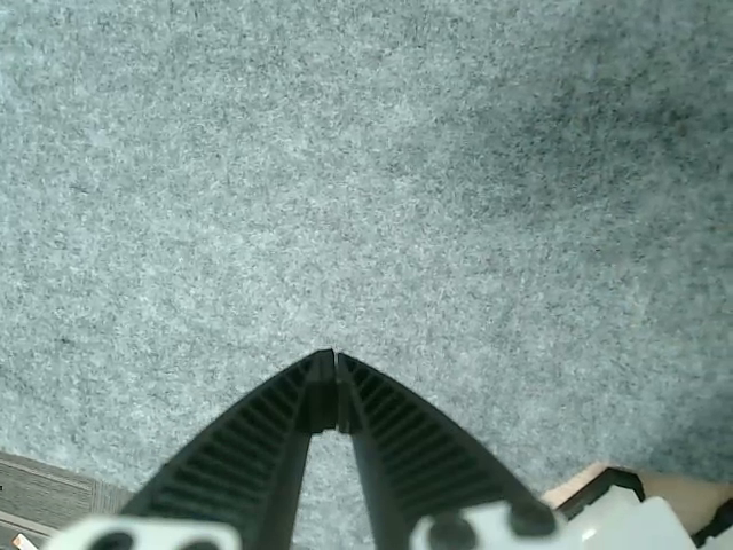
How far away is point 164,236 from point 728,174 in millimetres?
248

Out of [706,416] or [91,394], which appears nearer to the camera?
[706,416]

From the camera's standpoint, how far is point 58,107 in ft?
0.816

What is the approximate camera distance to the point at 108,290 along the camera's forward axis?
26.5 cm

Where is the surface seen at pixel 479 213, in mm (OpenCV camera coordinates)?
(50, -27, 225)

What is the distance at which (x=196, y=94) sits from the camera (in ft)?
0.773

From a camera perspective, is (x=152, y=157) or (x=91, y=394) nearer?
(x=152, y=157)

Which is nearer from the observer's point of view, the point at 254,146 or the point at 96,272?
the point at 254,146

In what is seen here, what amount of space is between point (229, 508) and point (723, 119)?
223 mm

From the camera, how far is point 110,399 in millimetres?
279

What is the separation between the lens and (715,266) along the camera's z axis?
8.39 inches

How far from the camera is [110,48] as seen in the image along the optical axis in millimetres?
238

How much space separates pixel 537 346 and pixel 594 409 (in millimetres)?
38

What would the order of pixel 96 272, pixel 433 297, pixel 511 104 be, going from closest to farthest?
pixel 511 104
pixel 433 297
pixel 96 272

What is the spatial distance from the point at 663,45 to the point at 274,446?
0.678 feet

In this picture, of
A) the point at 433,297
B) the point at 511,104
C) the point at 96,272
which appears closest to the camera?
the point at 511,104

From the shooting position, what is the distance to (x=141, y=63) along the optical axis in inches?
9.33

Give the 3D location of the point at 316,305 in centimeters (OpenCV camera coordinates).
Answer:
(-2.3, 1.4, 24.7)

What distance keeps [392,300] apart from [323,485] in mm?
106

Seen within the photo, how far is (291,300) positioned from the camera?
0.817 feet

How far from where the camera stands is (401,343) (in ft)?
0.800

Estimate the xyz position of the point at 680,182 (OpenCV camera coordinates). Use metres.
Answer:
(0.127, -0.038, 0.209)

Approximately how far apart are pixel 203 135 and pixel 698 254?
8.67 inches
